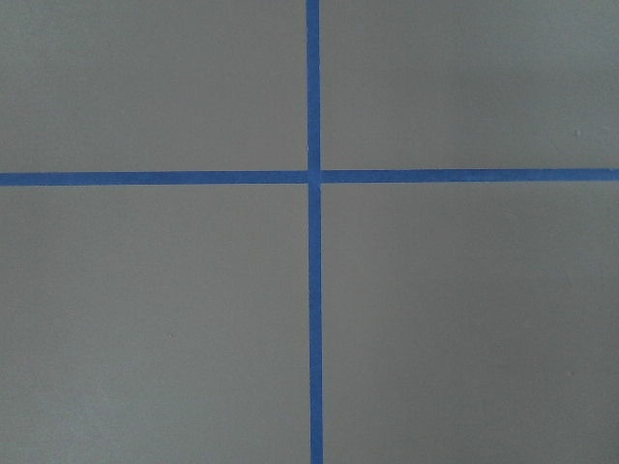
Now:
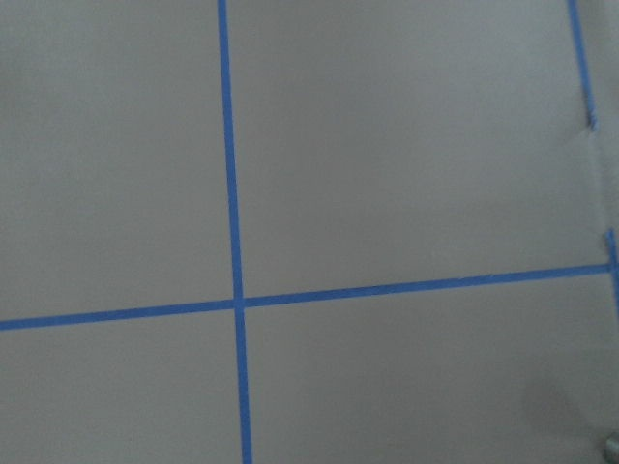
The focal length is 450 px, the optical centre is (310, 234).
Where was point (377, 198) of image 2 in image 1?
[516, 46]
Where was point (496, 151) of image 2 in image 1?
out of view
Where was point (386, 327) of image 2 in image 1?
[505, 223]
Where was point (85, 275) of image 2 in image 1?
[109, 123]
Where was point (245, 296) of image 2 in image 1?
[323, 168]
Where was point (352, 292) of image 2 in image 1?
[466, 174]
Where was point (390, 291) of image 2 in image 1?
[517, 177]
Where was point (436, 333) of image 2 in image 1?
[570, 236]
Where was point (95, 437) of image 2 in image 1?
[124, 329]
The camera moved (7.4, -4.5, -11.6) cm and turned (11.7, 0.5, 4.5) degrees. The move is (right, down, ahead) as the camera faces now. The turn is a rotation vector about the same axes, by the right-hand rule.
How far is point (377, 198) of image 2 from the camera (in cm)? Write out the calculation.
Match in image 1: (516, 46)
Lens distortion: small
With the camera's turn undone = (516, 46) rotated by (-11.7, -0.5, -4.5) degrees = (488, 133)
Disparity in x = 488 - 377 = 111 px
Pixels from centre = 488 - 310 = 178 px
Depth = (focal length * move right - pixels from centre * move ahead) / disparity = (450 * 7.4 - 178 * (-11.6)) / 111 = (3330 - (-2064.8)) / 111 = 5394.8 / 111 = 48.6 cm
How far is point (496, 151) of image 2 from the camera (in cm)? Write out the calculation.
Match in image 1: out of view, so can't triangulate
Depth ~ 49.5 cm
